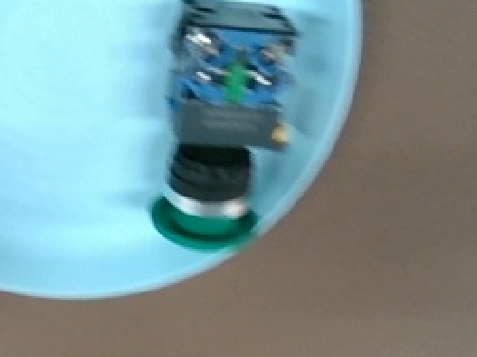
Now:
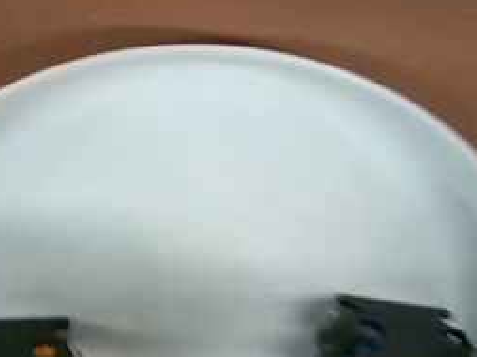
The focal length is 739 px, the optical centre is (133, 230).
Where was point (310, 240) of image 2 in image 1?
out of view
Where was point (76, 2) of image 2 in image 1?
out of view
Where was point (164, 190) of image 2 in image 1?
out of view
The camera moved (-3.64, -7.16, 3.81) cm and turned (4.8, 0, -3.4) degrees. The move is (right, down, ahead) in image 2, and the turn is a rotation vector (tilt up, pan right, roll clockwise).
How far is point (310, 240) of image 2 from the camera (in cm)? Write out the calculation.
In image 1: out of view, so can't triangulate
Estimated depth ~ 19.3 cm
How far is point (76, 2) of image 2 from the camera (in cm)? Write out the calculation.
In image 1: out of view, so can't triangulate
Estimated depth ~ 16.4 cm
